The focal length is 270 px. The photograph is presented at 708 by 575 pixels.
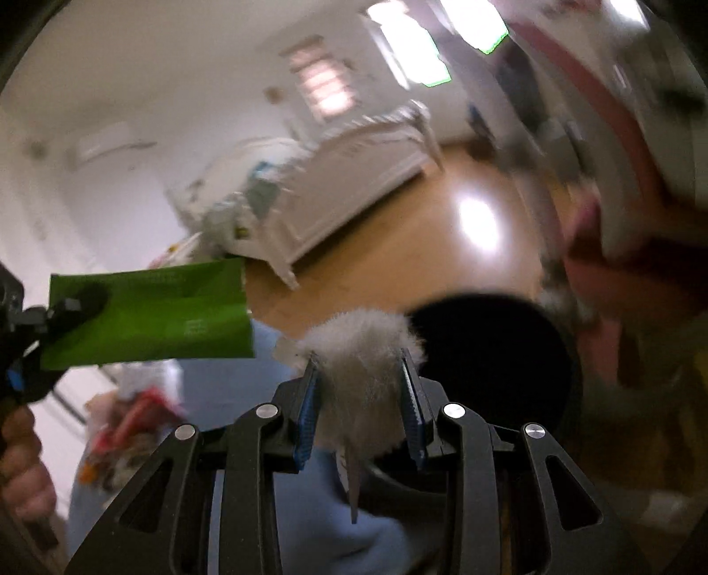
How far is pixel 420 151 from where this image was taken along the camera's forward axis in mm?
2147

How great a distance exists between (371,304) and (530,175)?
2.944ft

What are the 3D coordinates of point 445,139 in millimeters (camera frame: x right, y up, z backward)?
(1123, 1938, -2860)

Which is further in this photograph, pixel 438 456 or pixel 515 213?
pixel 515 213

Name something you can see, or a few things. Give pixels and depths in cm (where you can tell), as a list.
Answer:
- white fluffy tuft [361,376]: 9.1 cm
- black bin [487,367]

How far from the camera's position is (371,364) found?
91 mm

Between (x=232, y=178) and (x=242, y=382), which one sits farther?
(x=232, y=178)

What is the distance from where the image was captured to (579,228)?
1.193 feet

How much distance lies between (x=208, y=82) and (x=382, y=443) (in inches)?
164.59

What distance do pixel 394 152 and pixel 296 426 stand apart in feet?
7.423

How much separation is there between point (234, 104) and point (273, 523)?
4.038 metres

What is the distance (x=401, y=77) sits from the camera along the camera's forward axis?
2613mm

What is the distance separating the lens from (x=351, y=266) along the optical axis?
62.04 inches

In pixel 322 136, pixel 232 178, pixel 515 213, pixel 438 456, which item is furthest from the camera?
pixel 322 136

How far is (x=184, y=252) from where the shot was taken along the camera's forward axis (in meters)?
2.217

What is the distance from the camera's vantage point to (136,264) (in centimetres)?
203.8

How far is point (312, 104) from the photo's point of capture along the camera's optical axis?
319.2 cm

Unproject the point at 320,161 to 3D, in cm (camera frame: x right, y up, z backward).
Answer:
(-22.3, 85.6, -159.3)
